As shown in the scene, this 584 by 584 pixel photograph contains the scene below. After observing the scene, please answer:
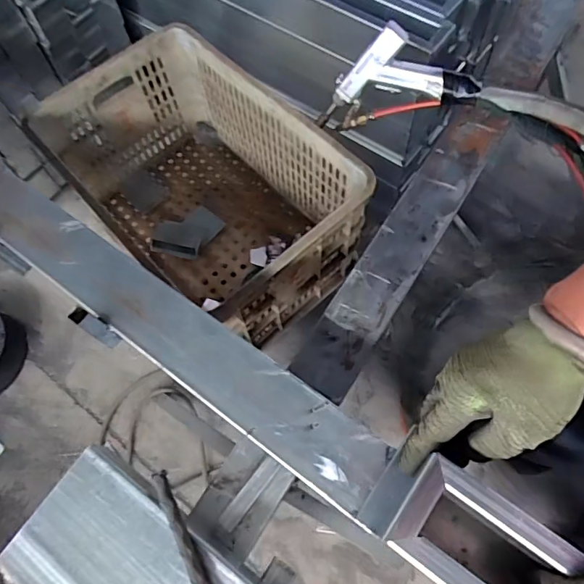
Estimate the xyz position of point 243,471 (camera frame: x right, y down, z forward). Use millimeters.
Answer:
(-57, 211, 564)

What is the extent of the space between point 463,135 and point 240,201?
1.591 feet

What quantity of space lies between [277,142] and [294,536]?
864mm

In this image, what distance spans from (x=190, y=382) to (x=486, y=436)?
296 mm

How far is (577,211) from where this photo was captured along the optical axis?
1438 mm

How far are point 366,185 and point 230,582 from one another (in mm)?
536

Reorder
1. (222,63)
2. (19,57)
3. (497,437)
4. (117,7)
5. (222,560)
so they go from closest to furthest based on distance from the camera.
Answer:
(497,437)
(222,560)
(222,63)
(19,57)
(117,7)

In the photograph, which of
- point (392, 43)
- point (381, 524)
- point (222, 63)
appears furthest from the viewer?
point (222, 63)

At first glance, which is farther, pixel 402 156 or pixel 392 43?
pixel 402 156

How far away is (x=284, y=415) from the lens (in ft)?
1.622

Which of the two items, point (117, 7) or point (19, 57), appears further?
point (117, 7)

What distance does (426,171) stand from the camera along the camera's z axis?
726 mm

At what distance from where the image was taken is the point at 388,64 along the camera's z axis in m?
0.762

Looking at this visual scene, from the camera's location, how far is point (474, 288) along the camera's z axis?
131.8 cm

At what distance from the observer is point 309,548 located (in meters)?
1.095

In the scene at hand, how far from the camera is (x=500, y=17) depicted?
1.014m

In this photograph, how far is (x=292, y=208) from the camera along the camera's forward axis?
1.020 m

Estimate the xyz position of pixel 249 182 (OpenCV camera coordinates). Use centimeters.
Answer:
(-9.4, -24.4, 106.5)

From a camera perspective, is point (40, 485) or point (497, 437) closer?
point (497, 437)

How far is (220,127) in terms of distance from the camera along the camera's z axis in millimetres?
1036

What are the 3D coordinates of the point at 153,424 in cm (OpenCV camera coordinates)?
(-35.1, 33.5, 121.5)

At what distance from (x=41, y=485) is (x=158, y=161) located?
81.0 cm

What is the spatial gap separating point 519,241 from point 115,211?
3.598 feet
